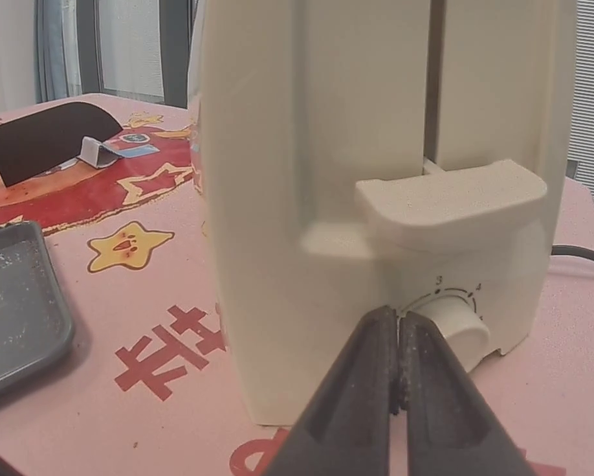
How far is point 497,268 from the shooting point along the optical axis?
0.100 m

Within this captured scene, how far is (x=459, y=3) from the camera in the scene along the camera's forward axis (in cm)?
6.2

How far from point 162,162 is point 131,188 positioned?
0.066 meters

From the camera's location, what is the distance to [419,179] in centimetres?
7.8

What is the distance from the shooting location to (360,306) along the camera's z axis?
9.5 centimetres

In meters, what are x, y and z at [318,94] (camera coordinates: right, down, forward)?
(0.004, -0.031, 0.070)

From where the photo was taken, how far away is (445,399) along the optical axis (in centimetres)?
6.3

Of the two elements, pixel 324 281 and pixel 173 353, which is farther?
pixel 173 353

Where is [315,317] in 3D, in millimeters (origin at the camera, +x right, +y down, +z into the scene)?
(5, 22, 98)

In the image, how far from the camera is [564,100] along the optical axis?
0.259 feet

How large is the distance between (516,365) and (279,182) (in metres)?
0.132

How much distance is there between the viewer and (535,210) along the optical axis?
0.234 ft

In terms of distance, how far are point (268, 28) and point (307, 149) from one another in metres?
0.028

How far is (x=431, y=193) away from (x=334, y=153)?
0.025 metres

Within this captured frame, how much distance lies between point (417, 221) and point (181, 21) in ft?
6.500

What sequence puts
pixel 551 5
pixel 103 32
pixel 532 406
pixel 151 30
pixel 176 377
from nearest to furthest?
pixel 551 5, pixel 532 406, pixel 176 377, pixel 151 30, pixel 103 32

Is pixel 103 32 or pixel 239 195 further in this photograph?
pixel 103 32

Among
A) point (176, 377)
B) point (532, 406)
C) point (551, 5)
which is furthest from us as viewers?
point (176, 377)

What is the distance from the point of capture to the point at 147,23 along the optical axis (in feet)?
6.028

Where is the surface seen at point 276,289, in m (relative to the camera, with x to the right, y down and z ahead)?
(-0.005, 0.013, 0.093)

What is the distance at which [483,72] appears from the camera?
0.071 meters

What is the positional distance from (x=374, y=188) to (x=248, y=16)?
0.047 metres

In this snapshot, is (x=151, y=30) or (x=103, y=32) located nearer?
(x=151, y=30)
